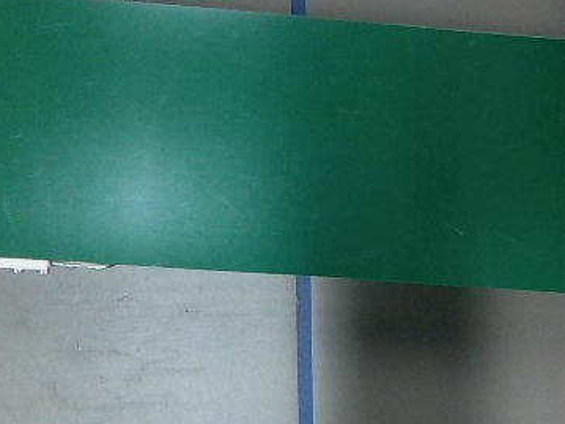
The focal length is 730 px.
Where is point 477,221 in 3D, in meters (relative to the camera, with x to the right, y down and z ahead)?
(0.115, 0.006, 0.421)

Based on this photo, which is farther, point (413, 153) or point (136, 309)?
point (136, 309)

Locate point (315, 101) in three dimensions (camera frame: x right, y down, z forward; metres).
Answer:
(0.019, -0.064, 0.422)

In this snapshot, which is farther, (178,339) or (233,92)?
(178,339)

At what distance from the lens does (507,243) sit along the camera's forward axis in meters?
0.421

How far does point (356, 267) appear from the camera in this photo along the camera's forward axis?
0.426 meters

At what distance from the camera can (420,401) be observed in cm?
50.3

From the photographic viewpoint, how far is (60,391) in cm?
51.6

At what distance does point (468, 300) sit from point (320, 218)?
14.0 cm

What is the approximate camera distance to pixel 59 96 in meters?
0.430

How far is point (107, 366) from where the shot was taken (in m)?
0.513

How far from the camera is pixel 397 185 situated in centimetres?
42.2

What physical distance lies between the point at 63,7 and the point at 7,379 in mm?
253

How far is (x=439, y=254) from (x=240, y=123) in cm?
14.0

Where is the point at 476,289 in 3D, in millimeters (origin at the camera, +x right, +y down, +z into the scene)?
(134, 54, 495)

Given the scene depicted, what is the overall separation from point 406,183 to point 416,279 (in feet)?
0.187

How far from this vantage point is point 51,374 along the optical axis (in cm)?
51.5

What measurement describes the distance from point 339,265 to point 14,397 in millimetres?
249

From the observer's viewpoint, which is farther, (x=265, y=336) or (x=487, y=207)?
(x=265, y=336)

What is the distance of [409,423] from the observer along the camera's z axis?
0.505 m

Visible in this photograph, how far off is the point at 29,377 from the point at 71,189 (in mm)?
158
